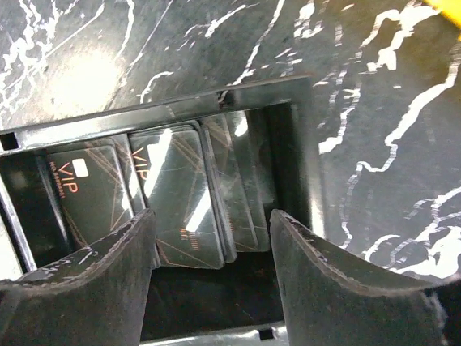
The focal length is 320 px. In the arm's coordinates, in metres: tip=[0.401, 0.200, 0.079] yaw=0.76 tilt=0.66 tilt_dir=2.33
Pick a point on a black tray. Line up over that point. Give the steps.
Black tray: at (4, 143)
Going straight down, the gripper lands at: (214, 198)
Gap right in the picture ≈ -0.084 m
Gap up in the picture ≈ 0.037 m
Picture right, in the arm's axes = (cos(yaw), sin(yaw)) = (cos(0.76), sin(0.76)) = (0.725, 0.689)
Picture up, in the arm's axes = (-sin(yaw), cos(yaw)) = (-0.689, 0.725)
Move = gap right * picture right + gap up * picture up = -0.084 * (0.725, 0.689) + 0.037 * (-0.689, 0.725) = (-0.086, -0.031) m
Target = tip + move = (0.401, 0.200) + (-0.086, -0.031) = (0.315, 0.169) m
Distance to move = sqrt((-0.086)^2 + (-0.031)^2) = 0.091 m
Lined up to begin with (within 0.02 m)? 0.091 >= 0.02, so no
